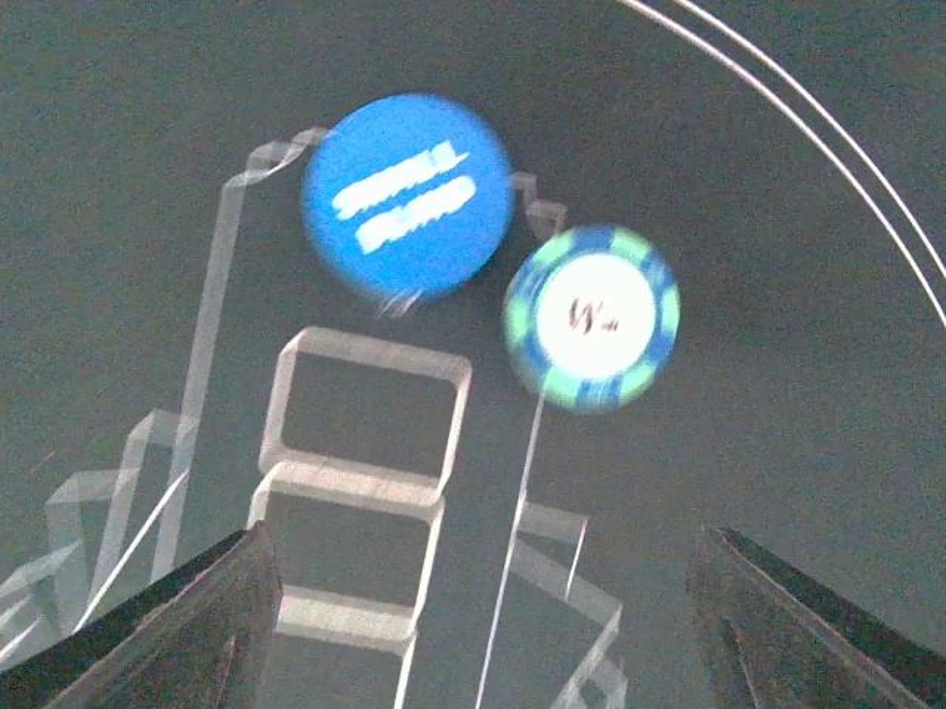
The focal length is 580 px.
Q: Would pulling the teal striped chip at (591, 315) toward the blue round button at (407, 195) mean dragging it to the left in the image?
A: yes
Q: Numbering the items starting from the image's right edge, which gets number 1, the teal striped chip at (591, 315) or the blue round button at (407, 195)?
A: the teal striped chip
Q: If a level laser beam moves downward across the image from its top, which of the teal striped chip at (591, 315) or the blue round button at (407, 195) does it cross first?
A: the blue round button
